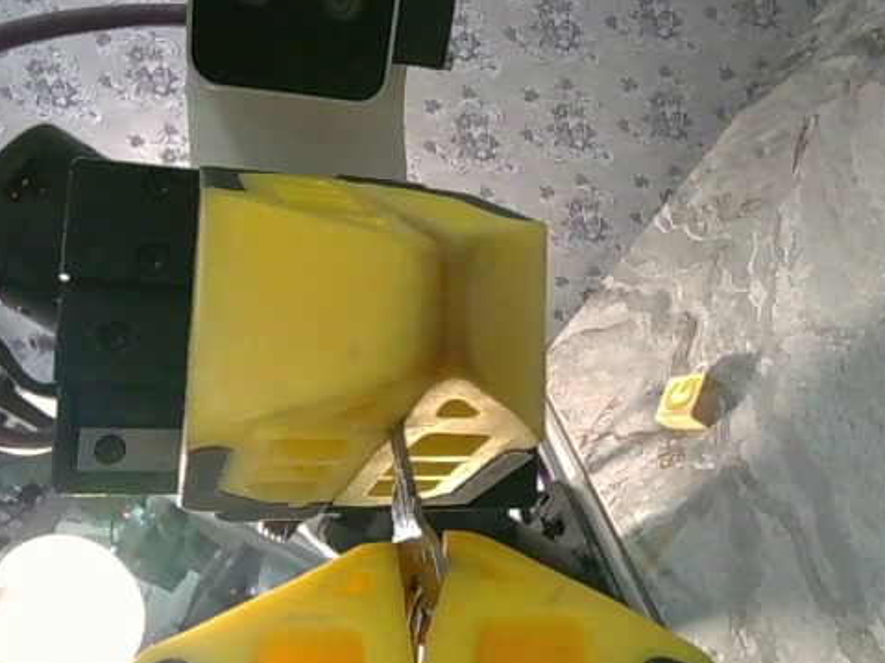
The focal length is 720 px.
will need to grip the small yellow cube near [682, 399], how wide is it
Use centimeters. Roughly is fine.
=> About 3 cm.
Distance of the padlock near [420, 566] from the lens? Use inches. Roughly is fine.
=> About 3 in.
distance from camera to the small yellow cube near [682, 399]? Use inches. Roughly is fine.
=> About 17 in.
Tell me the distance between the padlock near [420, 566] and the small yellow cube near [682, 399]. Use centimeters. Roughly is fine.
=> About 37 cm.
